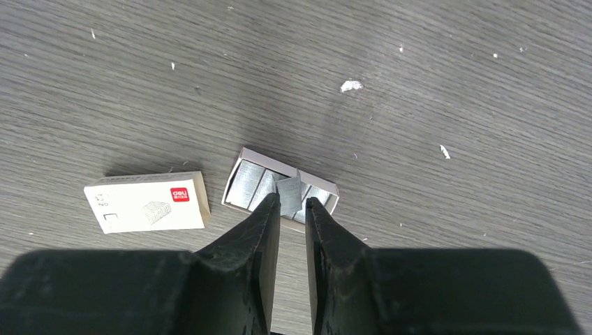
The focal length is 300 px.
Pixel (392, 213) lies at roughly 18.0 cm from the camera.
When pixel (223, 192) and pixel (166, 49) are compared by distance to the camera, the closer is pixel (166, 49).
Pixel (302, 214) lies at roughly 16.6 cm from the camera.
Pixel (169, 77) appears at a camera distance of 14.0 cm.
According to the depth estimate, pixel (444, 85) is 14.5 cm from the camera.
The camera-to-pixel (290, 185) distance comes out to 15.1 cm.
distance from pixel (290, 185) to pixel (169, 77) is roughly 7.6 cm
